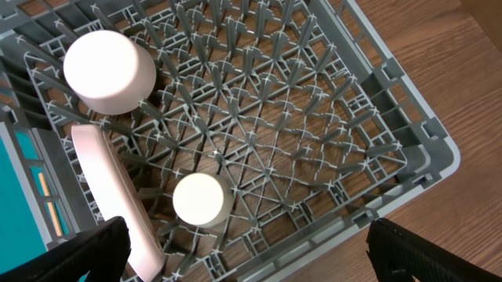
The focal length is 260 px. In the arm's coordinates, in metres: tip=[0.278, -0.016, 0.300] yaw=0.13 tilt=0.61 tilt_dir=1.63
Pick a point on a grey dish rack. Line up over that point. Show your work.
Grey dish rack: pixel (293, 96)
Where the gripper would land: (240, 197)
Offset right in the picture ≈ 0.086 m
Offset up in the picture ≈ 0.163 m
Picture right, in the arm's axes = (cos(yaw), sin(yaw)) = (cos(0.13), sin(0.13)) = (0.992, 0.130)
Picture up, in the arm's axes = (-sin(yaw), cos(yaw)) = (-0.130, 0.992)
Move = offset right × picture right + offset up × picture up = 0.086 × (0.992, 0.130) + 0.163 × (-0.130, 0.992) = (0.064, 0.173) m
Target = tip + move = (0.278, -0.016) + (0.064, 0.173) = (0.342, 0.157) m
Length of the move = √(0.064² + 0.173²) = 0.184 m
Lined up before the move (within 0.02 m)? 0.184 ≥ 0.02, so no
